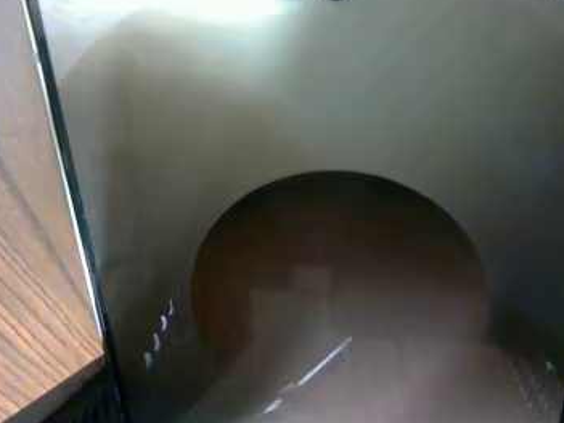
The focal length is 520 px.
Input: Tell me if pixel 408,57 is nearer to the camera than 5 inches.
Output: yes
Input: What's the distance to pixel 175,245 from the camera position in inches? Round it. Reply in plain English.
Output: 3 inches from the camera.
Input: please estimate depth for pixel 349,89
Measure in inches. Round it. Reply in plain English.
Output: Looks like 3 inches.
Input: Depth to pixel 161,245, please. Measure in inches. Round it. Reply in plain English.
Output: About 3 inches.
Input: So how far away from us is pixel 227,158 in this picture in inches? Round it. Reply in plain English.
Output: Somewhere near 3 inches.
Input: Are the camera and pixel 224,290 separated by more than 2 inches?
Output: yes
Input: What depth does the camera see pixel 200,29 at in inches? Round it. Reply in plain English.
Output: Looks like 3 inches.
